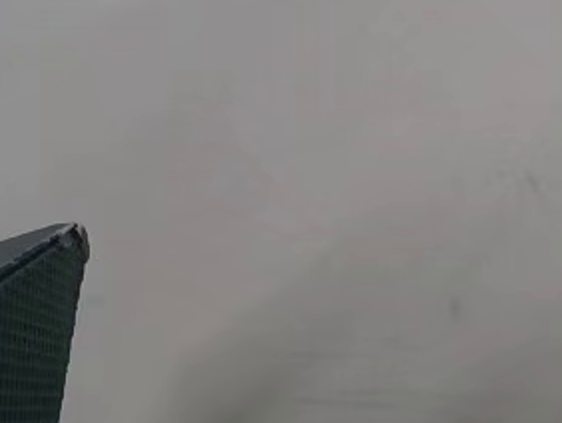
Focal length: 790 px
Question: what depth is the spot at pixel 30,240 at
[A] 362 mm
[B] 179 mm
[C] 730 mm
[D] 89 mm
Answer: [D]

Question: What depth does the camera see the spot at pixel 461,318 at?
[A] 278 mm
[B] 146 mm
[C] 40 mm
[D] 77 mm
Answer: [B]

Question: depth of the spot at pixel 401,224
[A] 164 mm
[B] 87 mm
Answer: [A]

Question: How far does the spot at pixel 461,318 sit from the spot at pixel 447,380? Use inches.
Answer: 0.5 in

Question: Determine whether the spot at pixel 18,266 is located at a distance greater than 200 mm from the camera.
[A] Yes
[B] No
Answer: [B]

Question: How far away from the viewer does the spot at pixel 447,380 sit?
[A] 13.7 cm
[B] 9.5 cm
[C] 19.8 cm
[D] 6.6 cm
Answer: [A]

